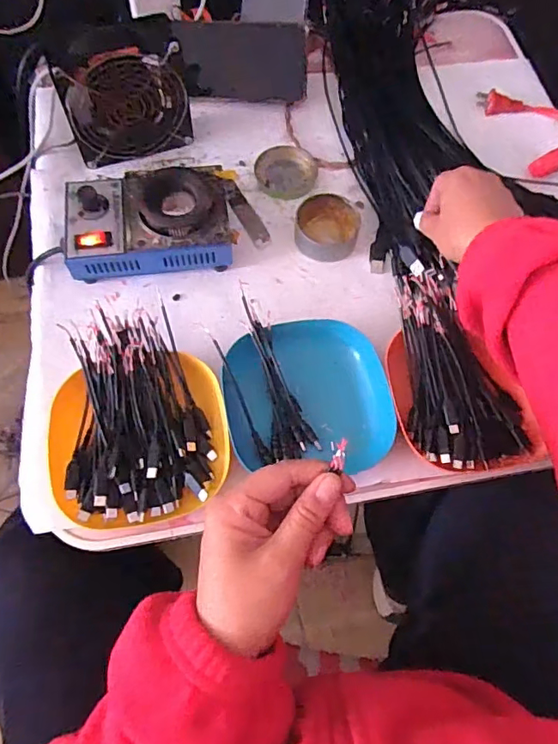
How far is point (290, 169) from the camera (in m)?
0.56
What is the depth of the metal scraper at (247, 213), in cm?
54.5
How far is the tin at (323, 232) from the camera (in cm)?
52.4
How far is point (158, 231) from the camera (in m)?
0.47
